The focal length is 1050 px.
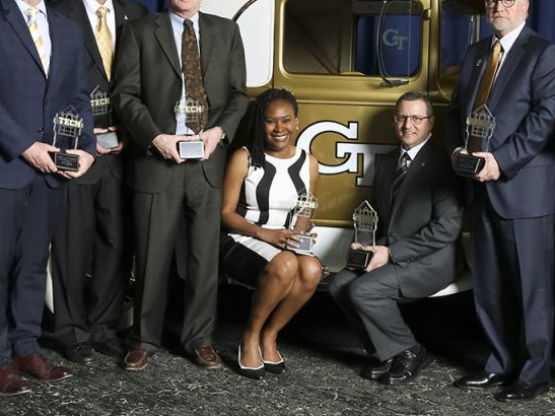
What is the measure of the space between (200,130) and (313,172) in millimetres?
550

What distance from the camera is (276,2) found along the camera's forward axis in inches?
201

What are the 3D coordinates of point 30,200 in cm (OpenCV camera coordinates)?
(-104, -4, 461)

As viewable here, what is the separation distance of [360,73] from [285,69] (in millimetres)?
372

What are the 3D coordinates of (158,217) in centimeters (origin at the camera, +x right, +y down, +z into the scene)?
(-53, 4, 481)

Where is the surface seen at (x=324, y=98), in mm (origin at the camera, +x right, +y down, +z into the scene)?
(223, -520, 5007)

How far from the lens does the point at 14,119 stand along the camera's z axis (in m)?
4.44

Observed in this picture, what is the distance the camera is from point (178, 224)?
4874 mm

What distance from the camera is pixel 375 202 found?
492cm

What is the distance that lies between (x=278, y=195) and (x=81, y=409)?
125 cm

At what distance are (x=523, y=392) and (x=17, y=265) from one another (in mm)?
2230

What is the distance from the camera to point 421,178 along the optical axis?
4.67m

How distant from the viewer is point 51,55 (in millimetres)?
4483

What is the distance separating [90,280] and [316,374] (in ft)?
4.28

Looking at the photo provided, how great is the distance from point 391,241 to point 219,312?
161 centimetres

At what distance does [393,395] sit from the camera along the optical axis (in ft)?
14.9

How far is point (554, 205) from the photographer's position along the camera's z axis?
440cm

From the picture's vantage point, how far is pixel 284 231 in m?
4.75
